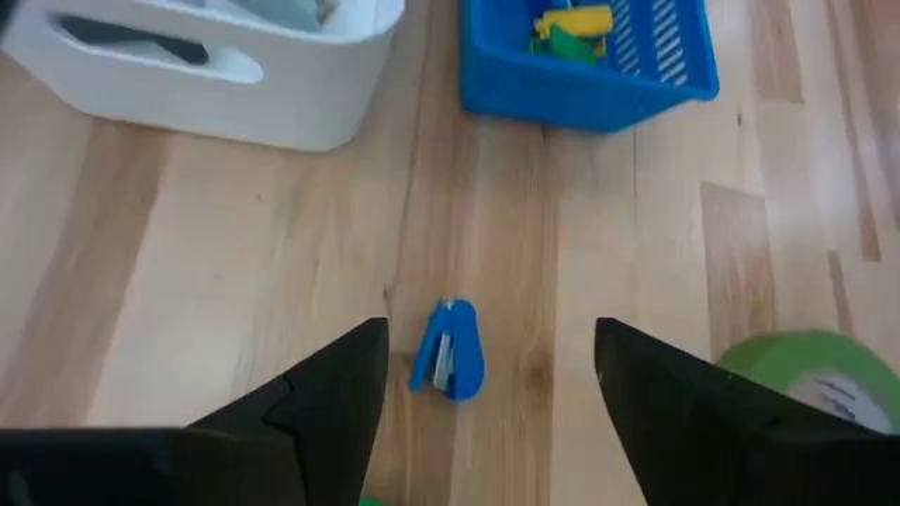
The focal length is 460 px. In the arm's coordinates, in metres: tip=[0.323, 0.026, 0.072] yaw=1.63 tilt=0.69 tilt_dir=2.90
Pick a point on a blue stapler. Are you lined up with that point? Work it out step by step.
Blue stapler: at (449, 350)
Spot straight below the gripper: (433, 362)
Gap right in the image ≈ 0.005 m
Gap up in the image ≈ 0.005 m
Image right, in the arm's axes = (cos(yaw), sin(yaw)) = (cos(1.63), sin(1.63)) = (-0.059, 0.998)
Image up, in the arm's axes = (-sin(yaw), cos(yaw)) = (-0.998, -0.059)
Move = gap right × image right + gap up × image up = 0.005 × (-0.059, 0.998) + 0.005 × (-0.998, -0.059) = (-0.005, 0.005) m
Goal = tip + move = (0.323, 0.026) + (-0.005, 0.005) = (0.318, 0.031) m
Distance to move = √((-0.005)² + 0.005²) = 0.007 m
Lined up (within 0.02 m)? 0.007 < 0.02, so yes
